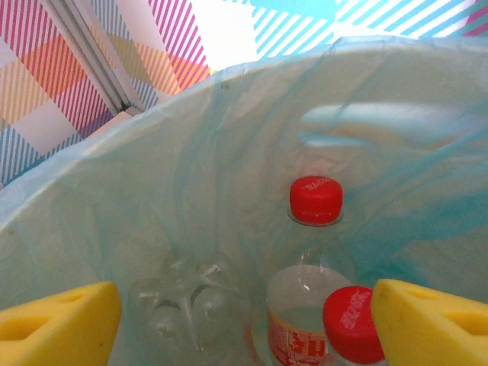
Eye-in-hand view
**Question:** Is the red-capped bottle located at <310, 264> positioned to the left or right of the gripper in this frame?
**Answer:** The red-capped bottle located at <310, 264>? right.

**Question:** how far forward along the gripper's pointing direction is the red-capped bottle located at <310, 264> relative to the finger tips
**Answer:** Still 71 millimetres.

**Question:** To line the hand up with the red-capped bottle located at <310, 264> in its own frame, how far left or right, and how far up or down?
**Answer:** It's 40 millimetres right and 50 millimetres down.

